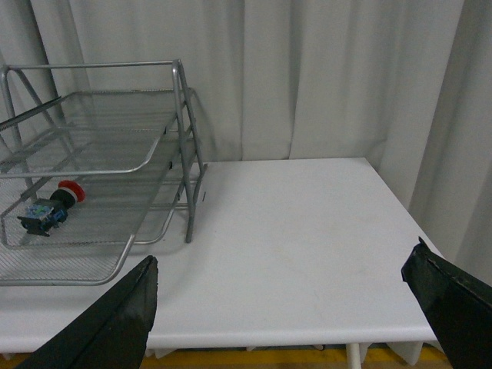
Along the tool axis, the rack at (186, 185) sits beyond the tool tip by 380 millimeters.
